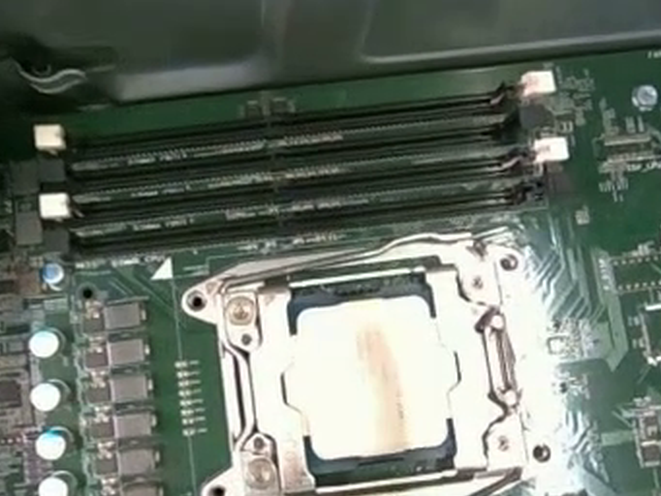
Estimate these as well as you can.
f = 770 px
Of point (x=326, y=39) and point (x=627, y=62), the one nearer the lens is point (x=326, y=39).
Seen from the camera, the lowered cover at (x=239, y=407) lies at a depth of 8.7 inches.
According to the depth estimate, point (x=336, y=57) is 9.0 inches from the camera.
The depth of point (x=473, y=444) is 8.7 inches.
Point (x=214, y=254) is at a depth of 9.0 inches.
